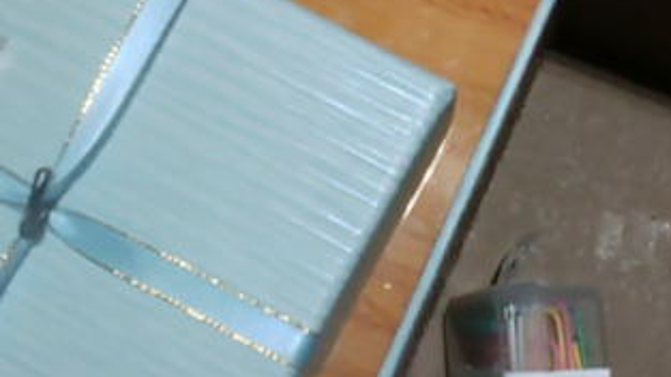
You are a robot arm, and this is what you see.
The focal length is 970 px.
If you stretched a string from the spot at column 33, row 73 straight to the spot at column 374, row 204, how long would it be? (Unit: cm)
~9.0 cm
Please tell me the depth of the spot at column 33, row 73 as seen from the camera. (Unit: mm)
~244 mm
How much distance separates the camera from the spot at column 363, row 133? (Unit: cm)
~23.4 cm
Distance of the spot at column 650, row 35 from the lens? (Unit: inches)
~9.2 in
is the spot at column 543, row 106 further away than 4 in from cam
yes
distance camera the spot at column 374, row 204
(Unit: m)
~0.231 m
